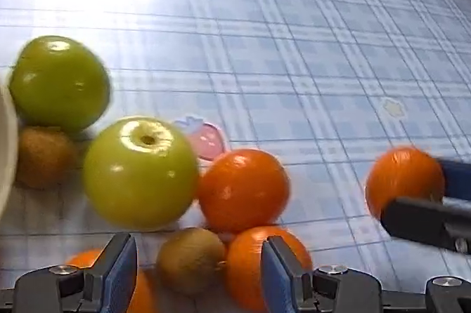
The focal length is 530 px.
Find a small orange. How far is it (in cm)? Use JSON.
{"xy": [243, 253], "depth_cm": 20.1}
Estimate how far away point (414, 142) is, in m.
0.31
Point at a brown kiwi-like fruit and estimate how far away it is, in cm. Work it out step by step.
Pixel: (189, 262)
Edge pixels: (179, 292), (200, 228)
Span in the image = sqrt((200 - 179)^2 + (292 - 228)^2) = 67 px
Physical span ≈ 2.7 cm
Depth = focal length * physical span / span in the image = 530 * 2.7 / 67 = 21.4 cm
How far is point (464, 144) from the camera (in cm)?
31.6
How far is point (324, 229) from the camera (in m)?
0.25
